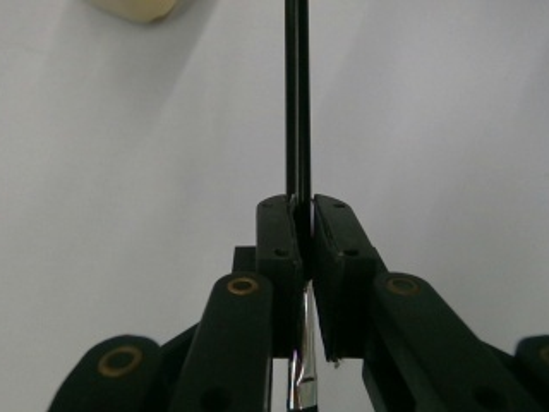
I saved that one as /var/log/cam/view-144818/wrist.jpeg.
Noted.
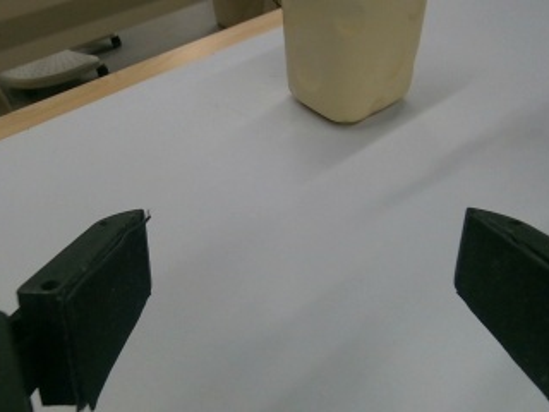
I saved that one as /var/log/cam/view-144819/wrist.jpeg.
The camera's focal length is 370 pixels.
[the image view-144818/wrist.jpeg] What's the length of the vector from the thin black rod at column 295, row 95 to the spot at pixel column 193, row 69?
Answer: 0.142 m
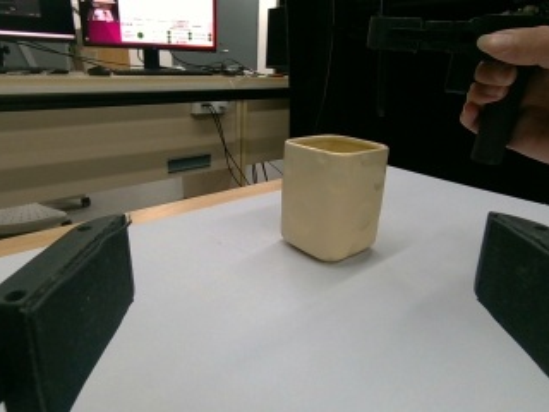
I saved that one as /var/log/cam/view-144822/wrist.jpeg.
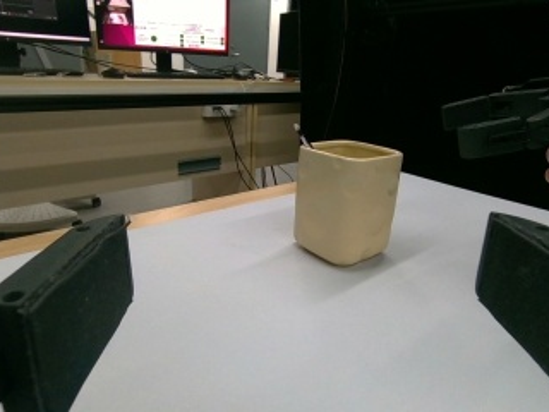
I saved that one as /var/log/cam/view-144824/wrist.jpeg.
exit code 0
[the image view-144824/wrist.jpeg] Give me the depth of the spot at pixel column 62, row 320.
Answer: 0.063 m
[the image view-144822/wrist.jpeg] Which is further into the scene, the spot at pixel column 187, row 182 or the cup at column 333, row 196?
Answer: the spot at pixel column 187, row 182
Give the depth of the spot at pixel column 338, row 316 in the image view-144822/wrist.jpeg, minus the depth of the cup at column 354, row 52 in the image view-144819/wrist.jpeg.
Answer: 0.044 m
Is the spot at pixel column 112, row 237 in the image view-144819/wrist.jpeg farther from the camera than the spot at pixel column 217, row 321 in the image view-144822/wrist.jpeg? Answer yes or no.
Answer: no
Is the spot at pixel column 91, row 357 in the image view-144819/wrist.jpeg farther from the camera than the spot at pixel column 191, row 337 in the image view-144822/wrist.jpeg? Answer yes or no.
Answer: no
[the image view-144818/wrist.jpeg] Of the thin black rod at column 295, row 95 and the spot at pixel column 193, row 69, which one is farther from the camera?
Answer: the spot at pixel column 193, row 69
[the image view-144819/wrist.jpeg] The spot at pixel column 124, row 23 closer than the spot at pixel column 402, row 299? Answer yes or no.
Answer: no
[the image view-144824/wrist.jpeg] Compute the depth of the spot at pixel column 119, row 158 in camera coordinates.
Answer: 1.414 m
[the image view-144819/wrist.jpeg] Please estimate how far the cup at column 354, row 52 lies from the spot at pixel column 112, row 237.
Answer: 0.216 m
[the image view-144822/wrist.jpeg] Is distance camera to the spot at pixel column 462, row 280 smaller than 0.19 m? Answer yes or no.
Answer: no
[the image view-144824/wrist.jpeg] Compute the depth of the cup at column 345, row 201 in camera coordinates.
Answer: 0.340 m
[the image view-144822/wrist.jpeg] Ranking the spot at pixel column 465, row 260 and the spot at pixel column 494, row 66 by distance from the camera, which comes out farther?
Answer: the spot at pixel column 465, row 260
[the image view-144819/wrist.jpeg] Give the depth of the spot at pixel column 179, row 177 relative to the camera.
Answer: 0.275 m
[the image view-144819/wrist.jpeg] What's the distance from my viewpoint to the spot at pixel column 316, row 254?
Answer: 0.217 m
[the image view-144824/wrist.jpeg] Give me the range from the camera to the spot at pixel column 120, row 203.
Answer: 2.173 m
